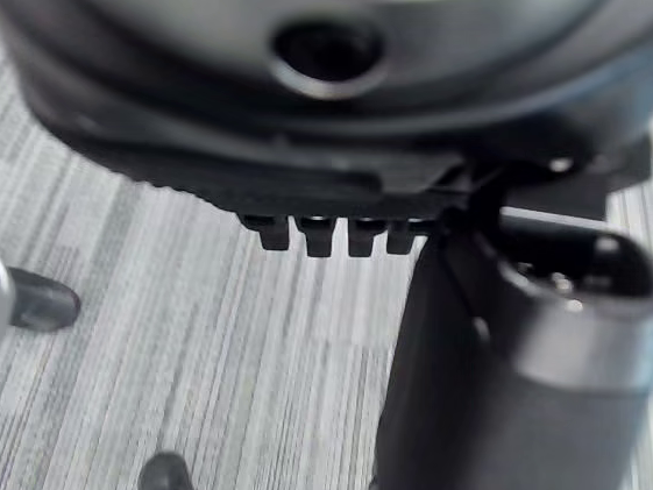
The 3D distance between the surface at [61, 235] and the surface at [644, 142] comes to 0.643 m.
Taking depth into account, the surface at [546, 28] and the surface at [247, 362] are 0.557 m apart.
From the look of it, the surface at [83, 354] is 0.503 m from the camera.
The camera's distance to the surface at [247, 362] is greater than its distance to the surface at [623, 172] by 0.485 m.
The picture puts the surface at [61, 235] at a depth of 0.528 m.
